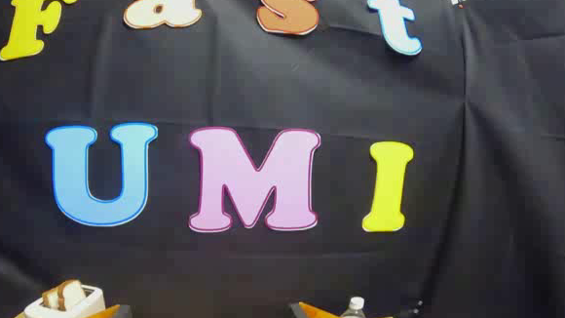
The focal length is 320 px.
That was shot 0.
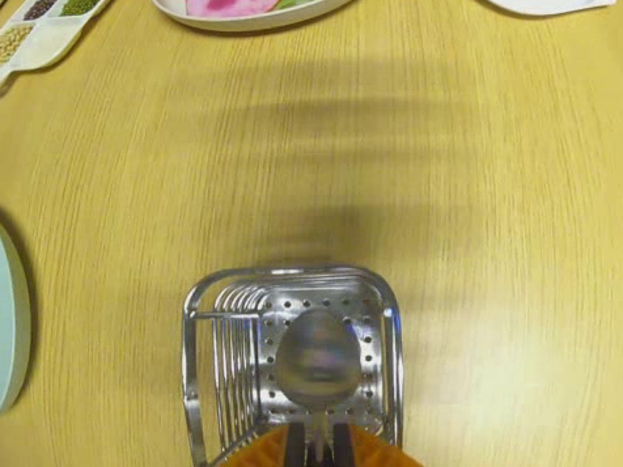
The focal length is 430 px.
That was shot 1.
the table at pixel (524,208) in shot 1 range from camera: 229 millimeters
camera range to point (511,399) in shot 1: 203 millimeters
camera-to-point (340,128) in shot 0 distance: 917 millimeters
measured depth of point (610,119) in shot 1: 233 millimeters
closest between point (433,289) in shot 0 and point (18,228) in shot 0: point (18,228) in shot 0
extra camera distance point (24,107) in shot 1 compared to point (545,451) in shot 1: 130 millimeters
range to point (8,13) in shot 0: 704 millimeters
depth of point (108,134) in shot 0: 783 millimeters
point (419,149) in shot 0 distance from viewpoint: 972 millimeters
